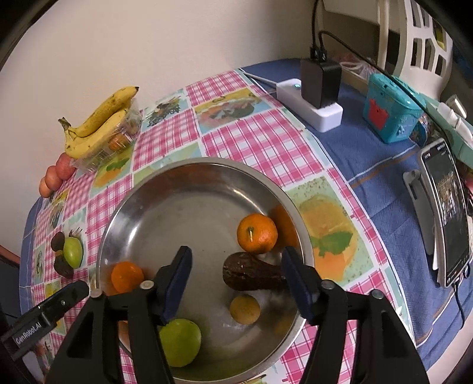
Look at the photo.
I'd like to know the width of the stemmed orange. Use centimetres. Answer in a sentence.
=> It's about 3.6 cm across.
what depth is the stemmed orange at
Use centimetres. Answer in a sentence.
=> The camera is 14.7 cm from the stemmed orange.
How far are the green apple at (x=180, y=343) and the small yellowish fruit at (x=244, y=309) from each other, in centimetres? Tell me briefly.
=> Best guess: 6.4 cm.
